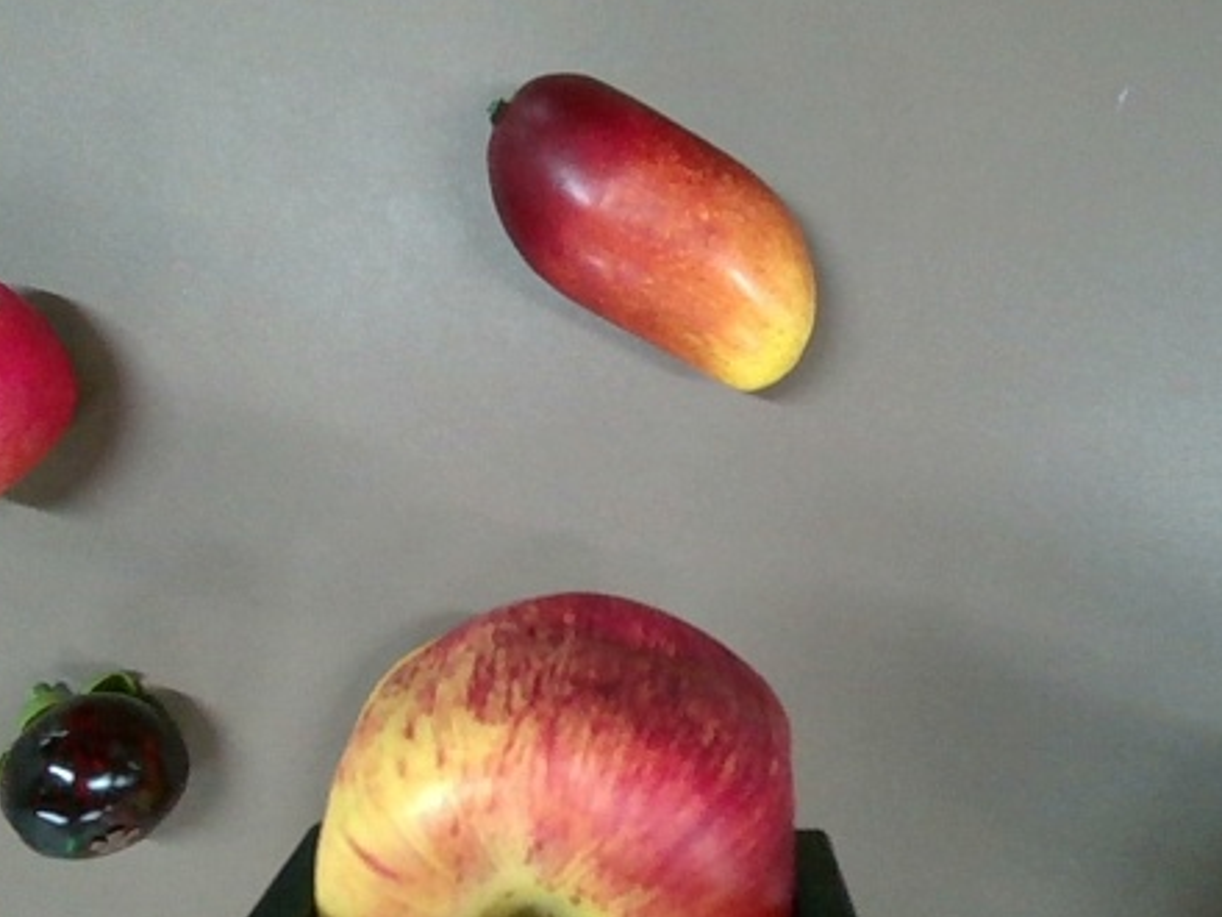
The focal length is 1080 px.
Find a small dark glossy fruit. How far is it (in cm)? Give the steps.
Pixel: (87, 768)
Endpoints: (76, 692), (110, 855)
Span in the image = √((110 − 76)² + (855 − 692)²) = 167 px
Physical span ≈ 5.8 cm
Depth = focal length × physical span / span in the image = 1080 × 5.8 / 167 = 37.5 cm
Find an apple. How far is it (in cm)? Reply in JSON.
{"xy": [556, 871], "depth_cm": 12.8}
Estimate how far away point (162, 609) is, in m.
0.408
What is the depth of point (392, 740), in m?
0.136
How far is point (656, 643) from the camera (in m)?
0.151
